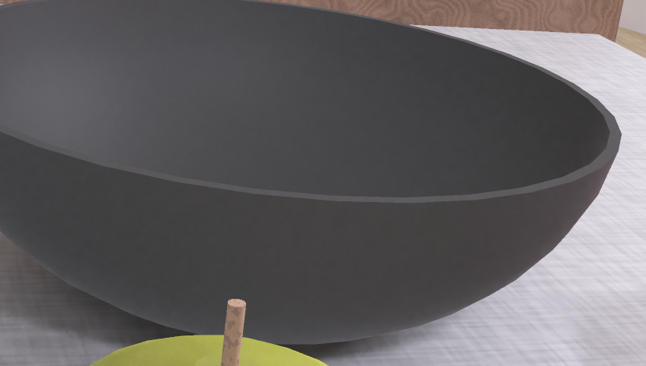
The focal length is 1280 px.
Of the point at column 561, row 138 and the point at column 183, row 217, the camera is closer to the point at column 183, row 217.
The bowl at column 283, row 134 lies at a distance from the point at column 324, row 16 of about 4.2 cm.
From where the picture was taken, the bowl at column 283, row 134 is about 41.8 cm away.
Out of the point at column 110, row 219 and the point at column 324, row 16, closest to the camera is the point at column 110, row 219.
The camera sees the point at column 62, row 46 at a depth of 39.3 cm.
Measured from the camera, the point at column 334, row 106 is 42.1 cm away.
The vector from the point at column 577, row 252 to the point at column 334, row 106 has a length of 9.1 cm.
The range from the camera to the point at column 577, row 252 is 40.8 cm.
